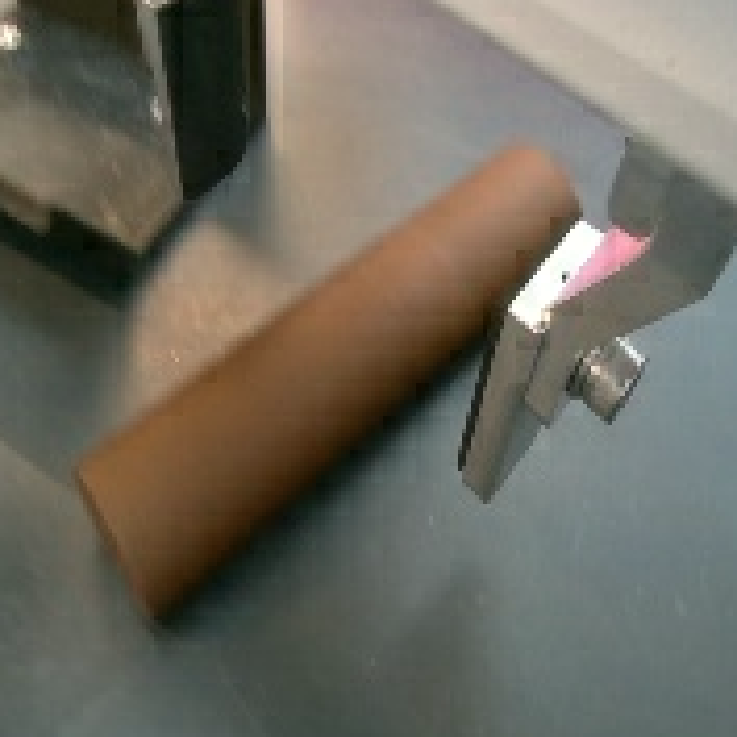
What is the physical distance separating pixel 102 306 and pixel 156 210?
0.097 ft

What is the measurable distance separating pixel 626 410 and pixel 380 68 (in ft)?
0.477

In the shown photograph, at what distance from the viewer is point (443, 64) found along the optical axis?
27.4 centimetres

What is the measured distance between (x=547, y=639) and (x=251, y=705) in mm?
67

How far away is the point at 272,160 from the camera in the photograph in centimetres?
23.2

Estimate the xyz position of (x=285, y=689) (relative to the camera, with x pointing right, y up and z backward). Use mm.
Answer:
(-18, -52, -137)

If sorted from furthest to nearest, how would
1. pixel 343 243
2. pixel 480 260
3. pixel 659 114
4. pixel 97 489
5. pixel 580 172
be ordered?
pixel 580 172 → pixel 343 243 → pixel 480 260 → pixel 97 489 → pixel 659 114

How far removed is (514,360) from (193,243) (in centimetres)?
12.2

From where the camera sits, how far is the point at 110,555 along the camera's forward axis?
148mm

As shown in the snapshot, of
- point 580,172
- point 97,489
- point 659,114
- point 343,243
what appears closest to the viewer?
point 659,114

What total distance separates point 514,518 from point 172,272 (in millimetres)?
114

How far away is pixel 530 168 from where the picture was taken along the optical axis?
19.9 cm

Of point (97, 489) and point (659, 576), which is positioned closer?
point (97, 489)

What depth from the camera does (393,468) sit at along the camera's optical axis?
16.9 centimetres

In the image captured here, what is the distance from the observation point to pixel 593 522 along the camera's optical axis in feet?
0.544

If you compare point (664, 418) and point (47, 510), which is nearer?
point (47, 510)

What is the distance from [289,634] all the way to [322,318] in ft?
0.189

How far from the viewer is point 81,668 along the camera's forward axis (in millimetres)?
134

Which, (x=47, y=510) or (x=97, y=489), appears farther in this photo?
(x=47, y=510)

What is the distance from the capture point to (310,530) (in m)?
0.157

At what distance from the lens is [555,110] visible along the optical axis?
0.262 meters

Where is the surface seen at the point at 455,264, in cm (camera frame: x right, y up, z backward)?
(2.3, 2.1, -17.7)

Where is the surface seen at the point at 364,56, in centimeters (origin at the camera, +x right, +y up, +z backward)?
(-0.2, 9.6, -27.3)
